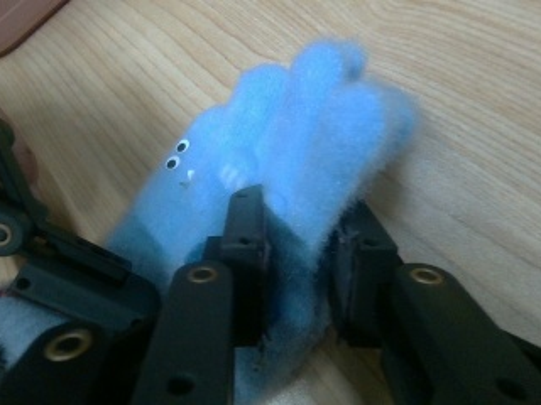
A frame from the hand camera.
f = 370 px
Looking at this photo, is the glove at (296, 108) farther from the camera than the point at (396, 353)? (yes/no)
yes
The point at (286, 220) is how far from the point at (215, 97)?
8.0 cm
Is the distance from the camera to the point at (261, 21) smaller than the distance from the camera to the point at (289, 262)? (yes/no)
no
What's the distance from my viewpoint to the point at (494, 181)?
10.5 cm
Depth estimate for the point at (215, 97), please.
14.5 cm
The point at (396, 353) to the glove at (296, 108), how far?
5.8 cm
Need depth of the point at (109, 85) from the camera.
16.6 cm
Kindly provide the distance between the point at (289, 262) and the point at (494, 181).
6.6 cm
